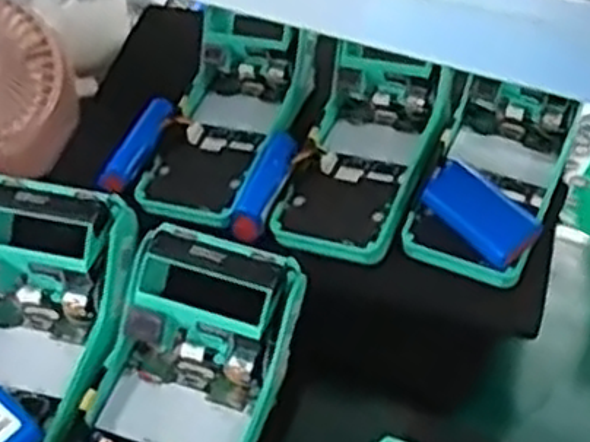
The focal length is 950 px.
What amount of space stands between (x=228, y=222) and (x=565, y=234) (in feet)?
0.87

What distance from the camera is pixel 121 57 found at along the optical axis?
0.76m

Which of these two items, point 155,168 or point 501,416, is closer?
point 501,416

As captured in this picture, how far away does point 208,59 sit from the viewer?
0.67 metres

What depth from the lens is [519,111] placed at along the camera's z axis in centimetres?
61.8

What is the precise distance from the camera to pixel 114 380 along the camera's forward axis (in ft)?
1.46

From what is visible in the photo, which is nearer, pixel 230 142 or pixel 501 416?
pixel 501 416

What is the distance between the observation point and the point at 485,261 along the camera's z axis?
1.793ft

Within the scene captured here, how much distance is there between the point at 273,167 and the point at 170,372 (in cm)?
19.0

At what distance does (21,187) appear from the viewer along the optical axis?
45.7cm

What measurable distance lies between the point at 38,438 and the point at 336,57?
0.33 metres

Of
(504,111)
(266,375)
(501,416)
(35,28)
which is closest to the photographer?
(266,375)

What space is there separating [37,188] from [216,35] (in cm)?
25.3

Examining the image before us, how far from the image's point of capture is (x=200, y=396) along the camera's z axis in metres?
0.45

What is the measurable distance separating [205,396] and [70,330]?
77mm

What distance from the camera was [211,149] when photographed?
65.9 cm

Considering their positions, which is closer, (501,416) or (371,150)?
(501,416)

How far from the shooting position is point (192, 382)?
453mm

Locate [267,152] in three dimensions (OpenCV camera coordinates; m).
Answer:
(-0.017, -0.044, 0.610)

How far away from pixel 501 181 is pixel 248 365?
23.2cm

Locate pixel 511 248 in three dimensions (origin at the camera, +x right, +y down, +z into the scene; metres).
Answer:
(0.125, 0.016, 0.545)

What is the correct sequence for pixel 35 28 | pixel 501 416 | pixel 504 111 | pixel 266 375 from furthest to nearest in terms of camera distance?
pixel 35 28, pixel 504 111, pixel 501 416, pixel 266 375

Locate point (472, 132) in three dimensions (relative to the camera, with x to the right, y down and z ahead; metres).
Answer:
(0.119, -0.060, 0.629)
